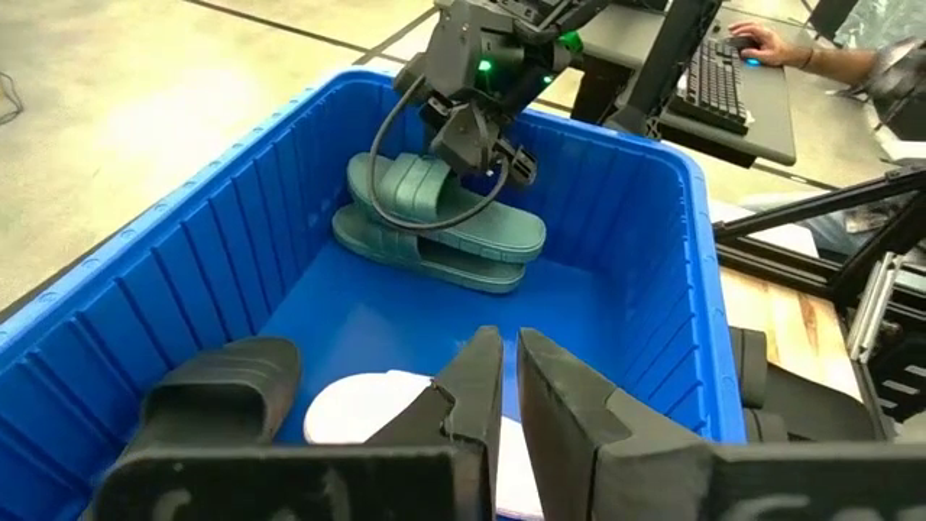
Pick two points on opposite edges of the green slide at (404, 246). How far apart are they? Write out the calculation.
Actual size ≈ 24.5 cm
Endpoints: (333, 221), (516, 287)
Size in the image = sqrt((516 - 333)^2 + (287 - 221)^2) = 195 px
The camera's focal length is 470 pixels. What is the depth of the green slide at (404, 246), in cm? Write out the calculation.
Distance = focal length * actual size / size in the image = 470 * 24.5 / 195 = 59.1 cm
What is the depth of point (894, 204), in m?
0.616
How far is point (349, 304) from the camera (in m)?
0.546
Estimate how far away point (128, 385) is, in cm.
34.4
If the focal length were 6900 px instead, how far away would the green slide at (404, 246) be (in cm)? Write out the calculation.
Distance = focal length * actual size / size in the image = 6900 * 24.5 / 195 = 866.9 cm
